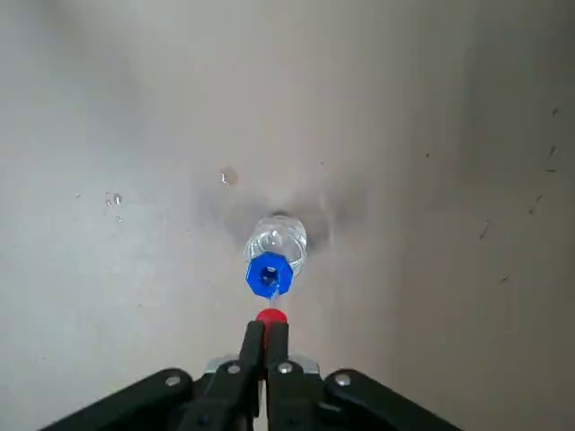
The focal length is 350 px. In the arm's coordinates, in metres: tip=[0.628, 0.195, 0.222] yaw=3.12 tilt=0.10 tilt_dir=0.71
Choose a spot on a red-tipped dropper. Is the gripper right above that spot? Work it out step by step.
Red-tipped dropper: at (270, 317)
Going straight down, the gripper lands at: (289, 258)
Gap right in the picture ≈ 0.001 m
Gap up in the picture ≈ 0.010 m (measured parallel to the ground, though from here the point appears below the landing spot)
Picture right, in the arm's axes = (cos(yaw), sin(yaw)) = (cos(3.12), sin(3.12)) = (-1.000, 0.022)
Picture up, in the arm's axes = (-sin(yaw), cos(yaw)) = (-0.022, -1.000)
Move = gap right × picture right + gap up × picture up = 0.001 × (-1.000, 0.022) + 0.010 × (-0.022, -1.000) = (-0.001, -0.010) m
Goal = tip + move = (0.628, 0.195) + (-0.001, -0.010) = (0.627, 0.185) m
Distance to move = √((-0.001)² + (-0.010)²) = 0.010 m
Lined up (within 0.02 m)? 0.010 < 0.02, so yes
